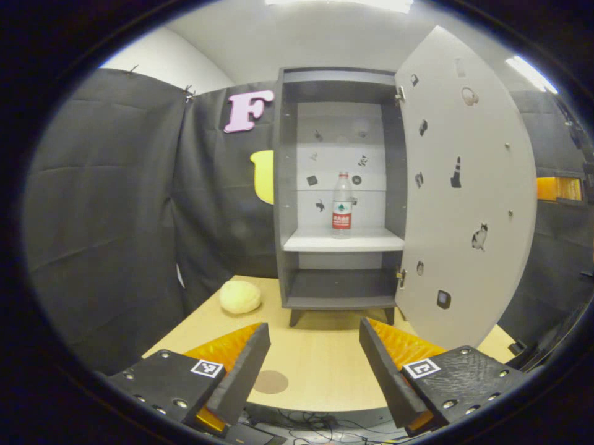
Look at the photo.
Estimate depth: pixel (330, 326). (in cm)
63.2 centimetres

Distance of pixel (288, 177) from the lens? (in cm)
68.1 centimetres

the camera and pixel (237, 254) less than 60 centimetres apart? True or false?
False

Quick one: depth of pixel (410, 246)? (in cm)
49.2 centimetres

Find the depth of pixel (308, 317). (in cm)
70.1 centimetres

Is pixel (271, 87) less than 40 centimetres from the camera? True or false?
False

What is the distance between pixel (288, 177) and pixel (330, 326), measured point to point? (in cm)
63.7 centimetres

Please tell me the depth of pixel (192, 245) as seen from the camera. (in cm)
113.4 centimetres

